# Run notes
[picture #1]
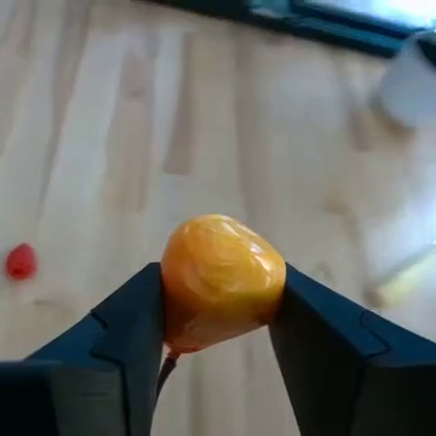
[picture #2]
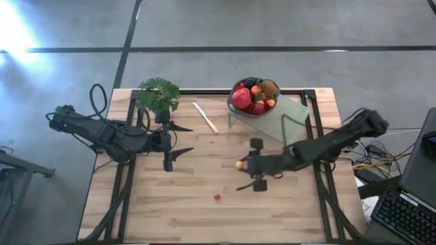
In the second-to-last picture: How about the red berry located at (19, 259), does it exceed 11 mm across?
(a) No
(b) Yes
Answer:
b
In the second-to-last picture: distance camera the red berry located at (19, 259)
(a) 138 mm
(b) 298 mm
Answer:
b
